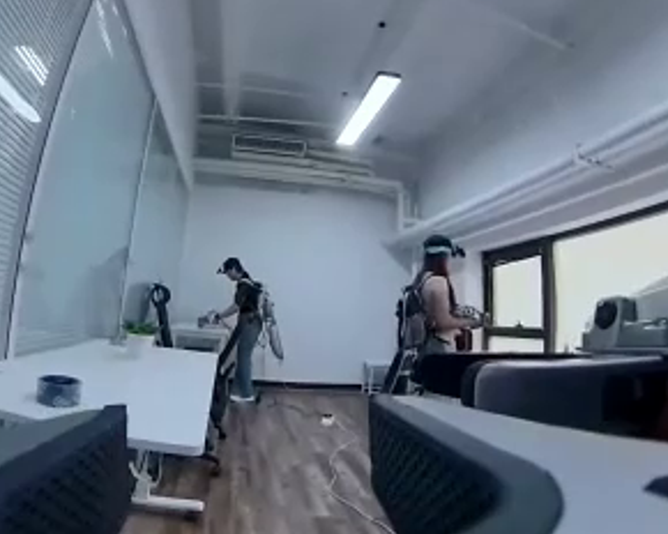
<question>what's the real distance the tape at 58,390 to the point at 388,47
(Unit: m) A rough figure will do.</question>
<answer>3.2 m</answer>
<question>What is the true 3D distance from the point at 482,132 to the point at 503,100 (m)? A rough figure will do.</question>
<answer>0.4 m</answer>
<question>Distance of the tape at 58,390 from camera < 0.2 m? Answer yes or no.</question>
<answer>No</answer>
